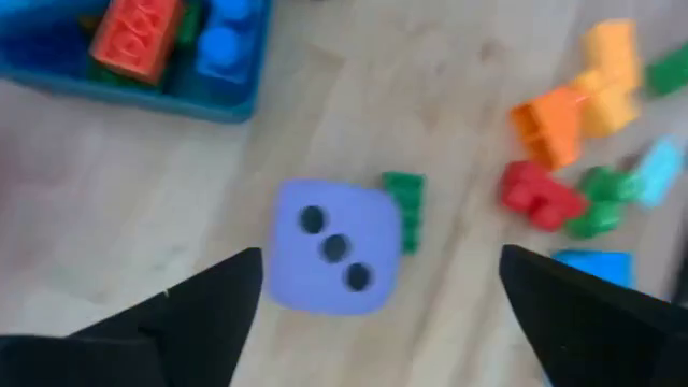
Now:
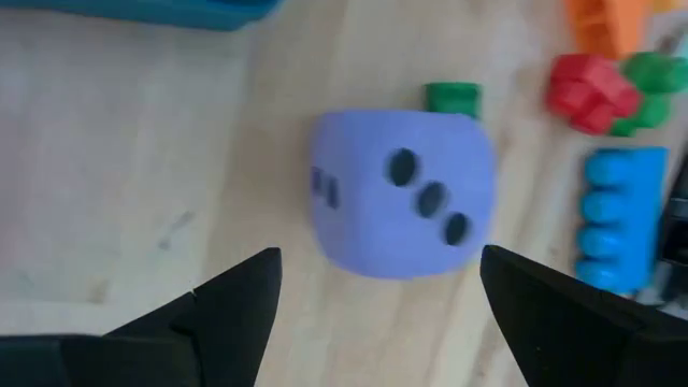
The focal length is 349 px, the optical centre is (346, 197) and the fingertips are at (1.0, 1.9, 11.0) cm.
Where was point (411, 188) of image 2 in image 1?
[318, 237]
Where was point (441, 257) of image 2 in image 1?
[346, 300]
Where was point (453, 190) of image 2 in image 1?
[355, 242]
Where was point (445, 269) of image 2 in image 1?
[352, 312]
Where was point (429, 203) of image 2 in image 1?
[334, 251]
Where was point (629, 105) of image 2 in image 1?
[572, 207]
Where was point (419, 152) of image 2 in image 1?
[329, 209]
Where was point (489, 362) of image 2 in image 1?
out of view
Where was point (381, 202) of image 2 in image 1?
[294, 245]
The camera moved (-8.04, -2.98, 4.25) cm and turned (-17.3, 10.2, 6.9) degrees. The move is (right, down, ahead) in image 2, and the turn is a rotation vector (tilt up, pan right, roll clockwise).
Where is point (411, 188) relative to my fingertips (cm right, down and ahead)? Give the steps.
In image 1: (318, 237)
Lens distortion: small
With the camera's turn undone = (318, 237) rotated by (17.3, -10.2, -6.9) degrees = (252, 137)
Parallax in x = 252 - 411 = -159 px
Pixels from centre = 252 - 346 = -94 px
Depth = (focal length * move right - pixels from centre * move ahead) / parallax = (349 * (-8.04) - (-94) * 4.25) / (-159) = (-2805.96 - (-399.5)) / (-159) = -2406.46 / (-159) = 15.1 cm
Right of the camera = (x - centre x) * depth / focal length = (411 - 346) * 15.1 / 349 = 2.8 cm
Down from the camera = (y - centre y) * depth / focal length = (188 - 197) * 15.1 / 349 = -0.4 cm
From the fingertips = (right, down, depth) - fingertips = (2.8, -0.4, 15.1) - (1.0, 1.9, 11.0) = (1.8, -2.3, 4.1) cm
Between the fingers? no
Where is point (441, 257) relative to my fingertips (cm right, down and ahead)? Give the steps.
In image 1: (346, 300)
Lens distortion: small
With the camera's turn undone = (346, 300) rotated by (17.3, -10.2, -6.9) degrees = (290, 195)
Parallax in x = 290 - 441 = -151 px
Pixels from centre = 290 - 346 = -56 px
Depth = (focal length * move right - pixels from centre * move ahead) / parallax = (349 * (-8.04) - (-56) * 4.25) / (-151) = (-2805.96 - (-238)) / (-151) = -2567.96 / (-151) = 17.0 cm
Right of the camera = (x - centre x) * depth / focal length = (441 - 346) * 17.0 / 349 = 4.6 cm
Down from the camera = (y - centre y) * depth / focal length = (257 - 197) * 17.0 / 349 = 2.9 cm
From the fingertips = (right, down, depth) - fingertips = (4.6, 2.9, 17.0) - (1.0, 1.9, 11.0) = (3.6, 1.0, 6.0) cm
Between the fingers? no
